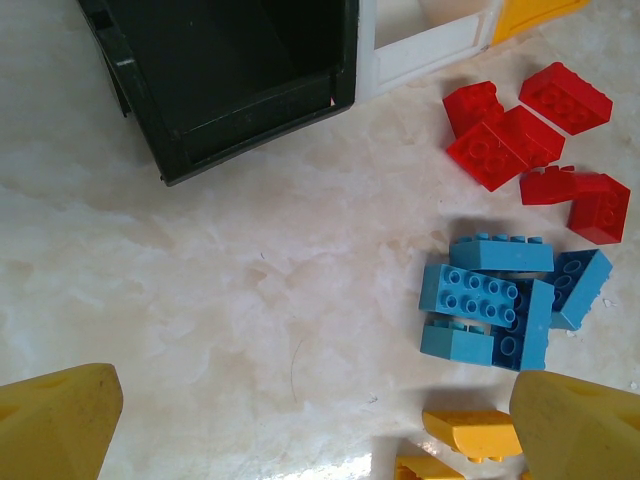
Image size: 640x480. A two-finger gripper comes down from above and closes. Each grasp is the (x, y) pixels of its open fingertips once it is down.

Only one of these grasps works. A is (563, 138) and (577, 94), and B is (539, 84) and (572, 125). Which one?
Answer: A

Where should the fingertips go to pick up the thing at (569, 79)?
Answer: [[520, 76], [587, 138]]

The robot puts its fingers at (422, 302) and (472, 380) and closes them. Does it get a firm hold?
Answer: No

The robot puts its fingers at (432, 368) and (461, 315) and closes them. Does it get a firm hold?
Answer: Yes

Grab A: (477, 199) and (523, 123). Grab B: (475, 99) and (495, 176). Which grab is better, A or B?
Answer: A

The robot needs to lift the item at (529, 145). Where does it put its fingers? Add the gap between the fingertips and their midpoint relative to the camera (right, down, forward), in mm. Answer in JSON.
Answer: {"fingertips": [[468, 82], [502, 194]], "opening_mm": 89, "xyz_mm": [130, -79, 295]}

